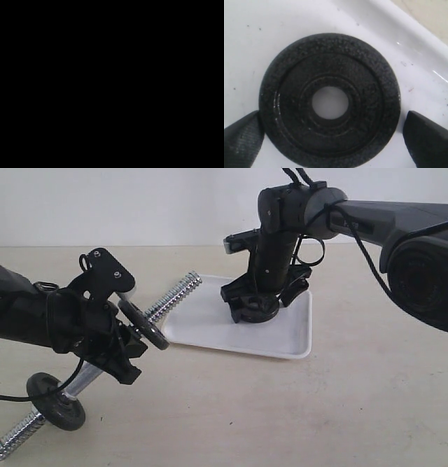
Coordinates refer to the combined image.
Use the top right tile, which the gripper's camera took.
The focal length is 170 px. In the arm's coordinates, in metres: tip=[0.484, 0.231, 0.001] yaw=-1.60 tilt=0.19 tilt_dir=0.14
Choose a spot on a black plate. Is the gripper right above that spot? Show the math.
Black plate: at (329, 59)
Where the gripper would land: (334, 121)
Offset right in the picture ≈ -0.003 m
Offset up in the picture ≈ 0.045 m
Picture right, in the arm's axes = (cos(yaw), sin(yaw)) = (cos(-1.60), sin(-1.60)) = (-0.029, -1.000)
Picture up, in the arm's axes = (-sin(yaw), cos(yaw)) = (1.000, -0.029)
Move = offset right × picture right + offset up × picture up = -0.003 × (-0.029, -1.000) + 0.045 × (1.000, -0.029) = (0.045, 0.002) m
New position = tip + move = (0.484, 0.231) + (0.045, 0.002) = (0.529, 0.233) m
Distance to move = √(0.045² + 0.002²) = 0.045 m
Lined up (within 0.02 m)? 0.045 ≥ 0.02, so no
